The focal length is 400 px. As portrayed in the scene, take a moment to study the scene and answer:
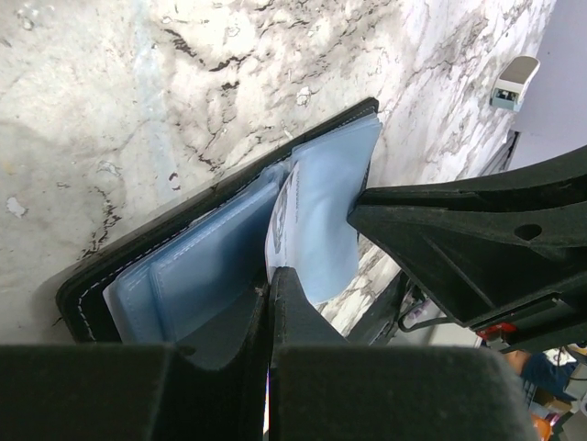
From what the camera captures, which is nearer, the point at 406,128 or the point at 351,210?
the point at 351,210

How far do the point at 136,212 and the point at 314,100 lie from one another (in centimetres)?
8.2

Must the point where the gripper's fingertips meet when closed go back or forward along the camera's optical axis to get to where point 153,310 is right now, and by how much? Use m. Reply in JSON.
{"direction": "back", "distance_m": 0.038}

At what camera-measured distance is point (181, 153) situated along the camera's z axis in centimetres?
11.1

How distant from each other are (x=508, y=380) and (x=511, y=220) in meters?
0.15

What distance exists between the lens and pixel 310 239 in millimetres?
188

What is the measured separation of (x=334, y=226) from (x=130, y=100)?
125 mm

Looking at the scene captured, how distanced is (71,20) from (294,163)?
0.297 feet

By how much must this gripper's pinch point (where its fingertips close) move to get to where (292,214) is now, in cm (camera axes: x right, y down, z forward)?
(0.7, -2.3, 1.6)

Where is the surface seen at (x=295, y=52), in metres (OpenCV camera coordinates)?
(0.001, -0.056, 0.134)

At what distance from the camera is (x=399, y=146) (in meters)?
0.25

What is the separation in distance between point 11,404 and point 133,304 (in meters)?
0.08

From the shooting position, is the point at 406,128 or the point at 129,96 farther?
the point at 406,128

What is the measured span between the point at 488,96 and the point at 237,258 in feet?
1.20

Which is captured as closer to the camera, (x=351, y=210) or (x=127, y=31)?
(x=127, y=31)

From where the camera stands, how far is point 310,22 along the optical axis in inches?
5.27

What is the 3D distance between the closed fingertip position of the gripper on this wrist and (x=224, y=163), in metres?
0.05

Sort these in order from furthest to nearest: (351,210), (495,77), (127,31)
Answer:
(495,77), (351,210), (127,31)

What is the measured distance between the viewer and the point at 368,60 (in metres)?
0.17

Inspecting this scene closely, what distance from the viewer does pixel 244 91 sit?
0.398 feet

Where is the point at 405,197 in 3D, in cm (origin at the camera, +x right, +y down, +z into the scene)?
(5.5, -1.1, 19.6)

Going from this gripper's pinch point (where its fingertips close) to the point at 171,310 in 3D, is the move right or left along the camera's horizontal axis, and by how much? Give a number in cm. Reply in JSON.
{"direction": "left", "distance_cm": 2.8}

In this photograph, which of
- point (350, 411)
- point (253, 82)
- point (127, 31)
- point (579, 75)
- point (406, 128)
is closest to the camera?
point (350, 411)

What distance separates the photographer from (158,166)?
0.11 meters

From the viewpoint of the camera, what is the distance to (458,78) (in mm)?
292

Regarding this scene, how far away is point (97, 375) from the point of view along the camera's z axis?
0.104 feet

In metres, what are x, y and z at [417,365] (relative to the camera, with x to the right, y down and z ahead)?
(0.010, 0.012, 0.033)
